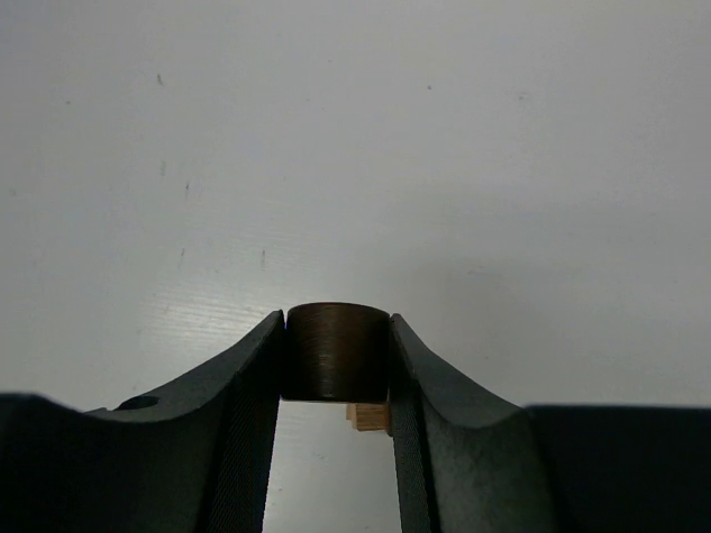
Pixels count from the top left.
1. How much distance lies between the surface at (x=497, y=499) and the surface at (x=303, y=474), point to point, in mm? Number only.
296
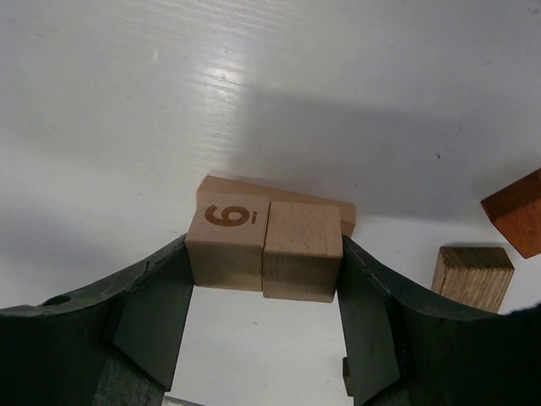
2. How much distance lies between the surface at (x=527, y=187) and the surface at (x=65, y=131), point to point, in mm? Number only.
210
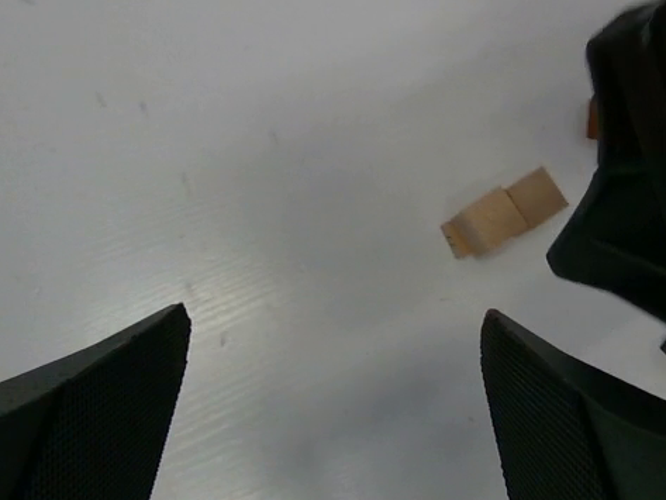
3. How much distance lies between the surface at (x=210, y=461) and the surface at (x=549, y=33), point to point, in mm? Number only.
374
